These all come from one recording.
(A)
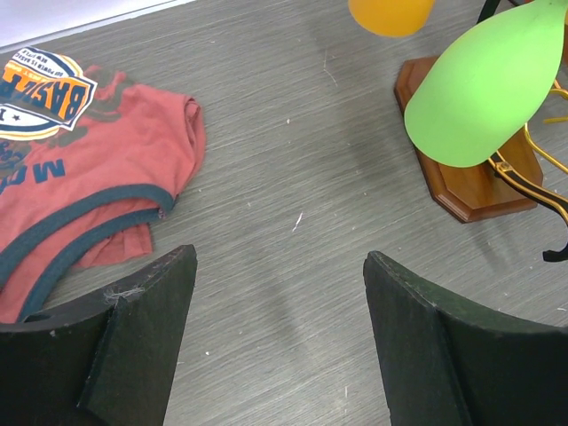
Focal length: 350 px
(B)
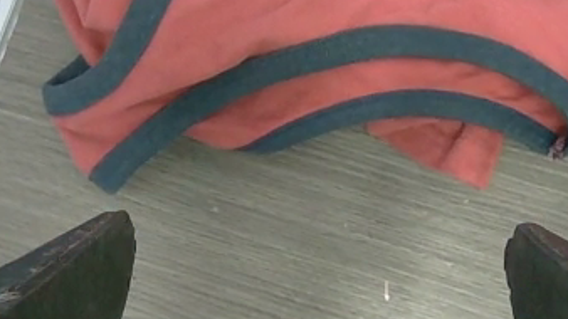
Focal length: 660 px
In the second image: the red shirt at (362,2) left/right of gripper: right
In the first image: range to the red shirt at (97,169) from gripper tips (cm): 28.0
